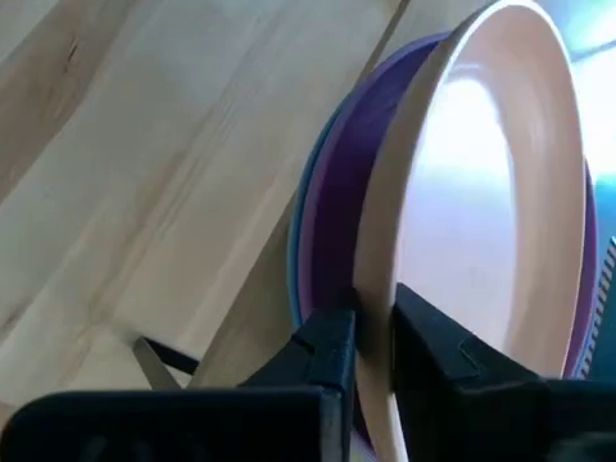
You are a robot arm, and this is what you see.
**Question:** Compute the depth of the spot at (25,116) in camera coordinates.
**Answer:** 26.1 cm

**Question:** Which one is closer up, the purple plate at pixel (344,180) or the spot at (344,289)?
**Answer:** the spot at (344,289)

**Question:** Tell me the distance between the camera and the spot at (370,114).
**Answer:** 15.6 cm

